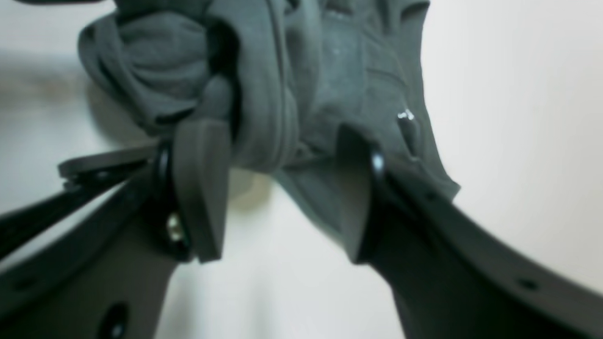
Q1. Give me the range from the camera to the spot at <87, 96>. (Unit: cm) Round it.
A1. Approximately 21 cm.

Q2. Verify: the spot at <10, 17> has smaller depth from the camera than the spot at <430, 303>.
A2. No.

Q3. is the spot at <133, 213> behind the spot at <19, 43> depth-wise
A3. No.

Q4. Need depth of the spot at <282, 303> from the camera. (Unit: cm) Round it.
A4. Approximately 25 cm.

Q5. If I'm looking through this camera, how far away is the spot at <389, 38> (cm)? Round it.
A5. Approximately 22 cm.

